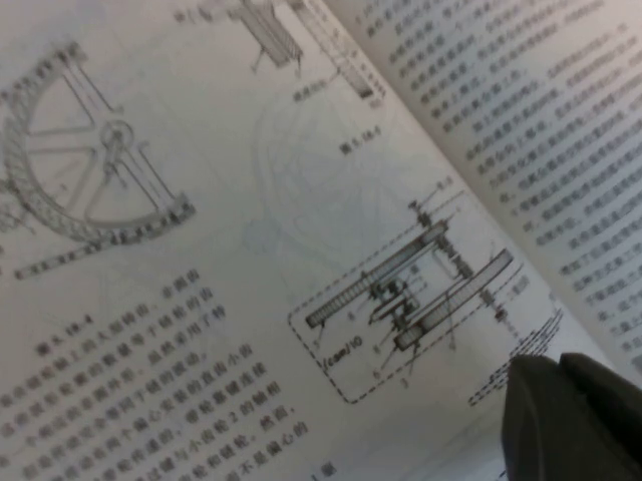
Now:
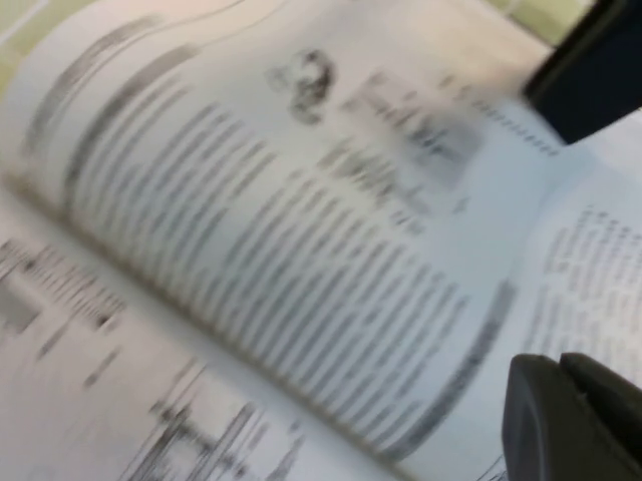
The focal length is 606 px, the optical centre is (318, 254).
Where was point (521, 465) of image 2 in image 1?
on the gripper
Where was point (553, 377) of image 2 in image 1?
on the gripper
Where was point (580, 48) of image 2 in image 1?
moved
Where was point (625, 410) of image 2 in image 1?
on the gripper
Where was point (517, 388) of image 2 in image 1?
on the gripper
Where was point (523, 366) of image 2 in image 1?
on the gripper
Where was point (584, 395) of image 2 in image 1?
on the gripper
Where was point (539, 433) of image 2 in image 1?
on the gripper
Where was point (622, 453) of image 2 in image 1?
on the gripper
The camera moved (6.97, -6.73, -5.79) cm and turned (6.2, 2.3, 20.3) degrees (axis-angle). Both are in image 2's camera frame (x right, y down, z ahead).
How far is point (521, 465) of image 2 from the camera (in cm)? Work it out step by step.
Same point in image 1: it moves with the camera, so can't triangulate
Depth by eye: about 10.2 cm
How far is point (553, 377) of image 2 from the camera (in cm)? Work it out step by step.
Same point in image 1: it moves with the camera, so can't triangulate
Depth by eye: about 9.8 cm
